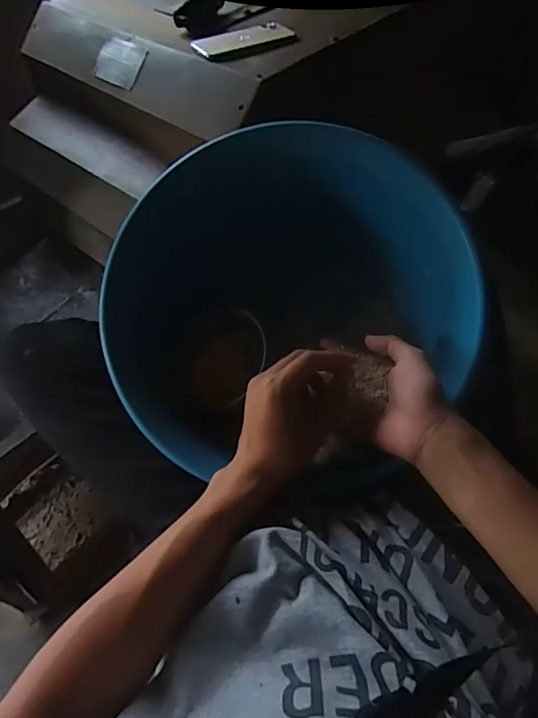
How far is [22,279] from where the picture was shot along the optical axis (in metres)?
1.039

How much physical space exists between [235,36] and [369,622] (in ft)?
2.723

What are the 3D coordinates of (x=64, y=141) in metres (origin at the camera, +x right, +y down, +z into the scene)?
(-0.379, -0.402, 0.880)

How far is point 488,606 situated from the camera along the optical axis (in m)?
0.363

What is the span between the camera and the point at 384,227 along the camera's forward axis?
536 mm

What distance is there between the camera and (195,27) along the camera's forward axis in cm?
80.8

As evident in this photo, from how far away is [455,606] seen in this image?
1.173 feet

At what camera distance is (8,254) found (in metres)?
1.055

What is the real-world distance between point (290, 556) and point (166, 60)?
2.472 feet

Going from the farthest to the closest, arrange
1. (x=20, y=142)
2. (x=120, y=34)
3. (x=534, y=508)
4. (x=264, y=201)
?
(x=20, y=142)
(x=120, y=34)
(x=264, y=201)
(x=534, y=508)

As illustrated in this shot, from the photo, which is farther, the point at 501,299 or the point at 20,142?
the point at 501,299

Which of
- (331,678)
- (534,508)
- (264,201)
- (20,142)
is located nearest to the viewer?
(331,678)

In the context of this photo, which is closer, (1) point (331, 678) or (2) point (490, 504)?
(1) point (331, 678)

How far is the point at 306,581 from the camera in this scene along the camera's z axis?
35.9 cm

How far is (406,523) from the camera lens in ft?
1.336

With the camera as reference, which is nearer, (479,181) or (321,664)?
(321,664)

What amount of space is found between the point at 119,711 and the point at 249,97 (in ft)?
2.332

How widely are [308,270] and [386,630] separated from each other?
371 mm

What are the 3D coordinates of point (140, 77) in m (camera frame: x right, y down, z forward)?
(-0.210, -0.459, 0.775)

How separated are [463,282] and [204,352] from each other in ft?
0.917

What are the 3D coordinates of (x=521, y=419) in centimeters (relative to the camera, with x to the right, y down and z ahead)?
(64.9, 15.5, 122.0)

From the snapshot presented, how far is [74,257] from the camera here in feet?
3.120

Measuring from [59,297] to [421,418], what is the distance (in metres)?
0.808
